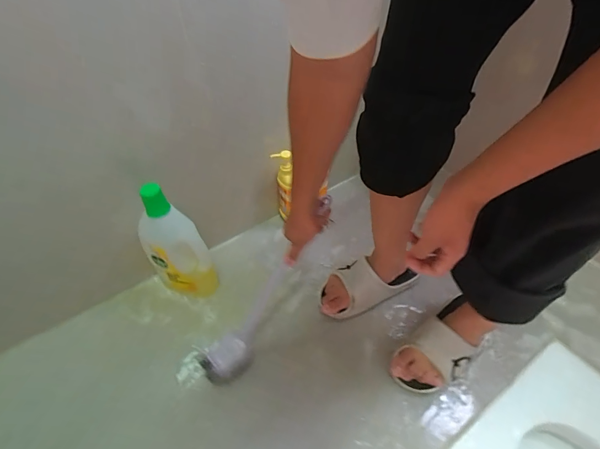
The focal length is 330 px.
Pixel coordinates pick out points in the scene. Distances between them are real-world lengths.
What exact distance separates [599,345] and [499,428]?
33.6 centimetres

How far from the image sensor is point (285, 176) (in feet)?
2.833

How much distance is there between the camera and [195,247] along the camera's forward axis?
727mm

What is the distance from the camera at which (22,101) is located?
10.79 inches

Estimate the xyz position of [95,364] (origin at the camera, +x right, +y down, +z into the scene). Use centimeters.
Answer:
(-46.3, 31.7, 71.3)

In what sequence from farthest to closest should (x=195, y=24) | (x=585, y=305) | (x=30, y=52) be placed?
(x=585, y=305) → (x=195, y=24) → (x=30, y=52)

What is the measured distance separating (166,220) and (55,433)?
0.472m

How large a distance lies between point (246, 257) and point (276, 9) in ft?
1.870

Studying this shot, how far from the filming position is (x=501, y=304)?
1.899 ft

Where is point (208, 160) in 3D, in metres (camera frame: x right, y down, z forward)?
(-0.215, -0.148, 0.765)

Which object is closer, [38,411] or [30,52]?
[30,52]

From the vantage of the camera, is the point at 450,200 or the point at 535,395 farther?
the point at 535,395

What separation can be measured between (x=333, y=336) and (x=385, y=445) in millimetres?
248

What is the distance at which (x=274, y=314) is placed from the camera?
0.811m

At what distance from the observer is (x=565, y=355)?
2.445 ft

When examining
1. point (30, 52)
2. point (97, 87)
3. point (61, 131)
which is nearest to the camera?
point (30, 52)

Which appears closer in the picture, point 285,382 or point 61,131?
point 61,131

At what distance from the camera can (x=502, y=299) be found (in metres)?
0.573

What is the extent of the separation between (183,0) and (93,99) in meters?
0.238

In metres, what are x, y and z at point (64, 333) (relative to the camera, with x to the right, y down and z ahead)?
(-0.553, 0.256, 0.742)

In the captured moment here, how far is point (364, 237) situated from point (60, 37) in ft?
2.777

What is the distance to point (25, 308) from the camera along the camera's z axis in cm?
63.5

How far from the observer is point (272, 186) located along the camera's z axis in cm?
98.6
